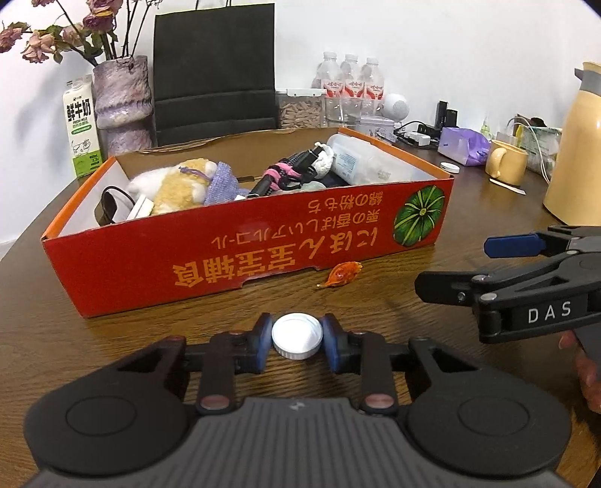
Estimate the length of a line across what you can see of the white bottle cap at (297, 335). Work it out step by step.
True span ~ 2.8 cm
Edges: (297, 312), (297, 360)
Span in the image = 360 - 312 = 48 px
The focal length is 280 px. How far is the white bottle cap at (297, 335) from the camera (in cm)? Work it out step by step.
Distance from the camera = focal length * true span / span in the image = 280 * 2.8 / 48 = 16.3 cm
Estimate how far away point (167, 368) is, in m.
0.073
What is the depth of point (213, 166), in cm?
27.4
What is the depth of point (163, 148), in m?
0.320
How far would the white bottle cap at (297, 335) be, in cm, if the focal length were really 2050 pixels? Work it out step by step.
Distance from the camera = focal length * true span / span in the image = 2050 * 2.8 / 48 = 119.6 cm
